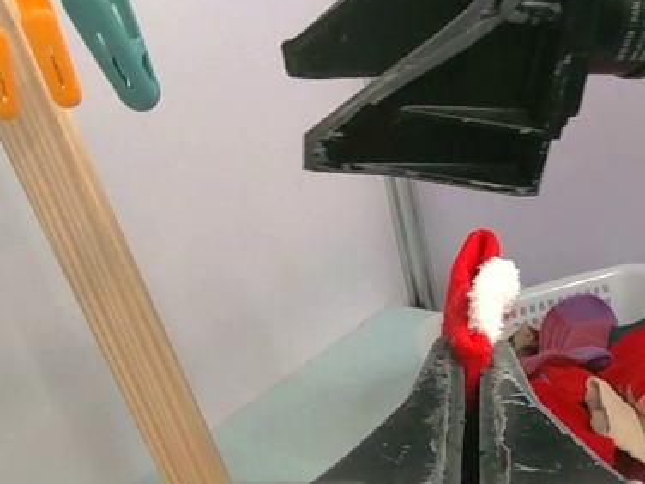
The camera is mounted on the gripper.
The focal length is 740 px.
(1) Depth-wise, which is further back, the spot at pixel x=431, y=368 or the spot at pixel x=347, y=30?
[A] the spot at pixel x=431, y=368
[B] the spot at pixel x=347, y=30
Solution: [B]
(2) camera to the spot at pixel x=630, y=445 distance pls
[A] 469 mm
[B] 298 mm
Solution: [A]
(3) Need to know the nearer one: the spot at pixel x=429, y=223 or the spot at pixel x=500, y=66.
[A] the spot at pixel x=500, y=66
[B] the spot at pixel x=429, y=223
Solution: [A]
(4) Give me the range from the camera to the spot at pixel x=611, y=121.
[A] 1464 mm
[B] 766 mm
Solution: [B]
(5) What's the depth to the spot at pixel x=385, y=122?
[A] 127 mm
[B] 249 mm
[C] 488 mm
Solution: [B]
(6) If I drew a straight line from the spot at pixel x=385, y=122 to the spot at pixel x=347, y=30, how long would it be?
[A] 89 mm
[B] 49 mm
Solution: [A]
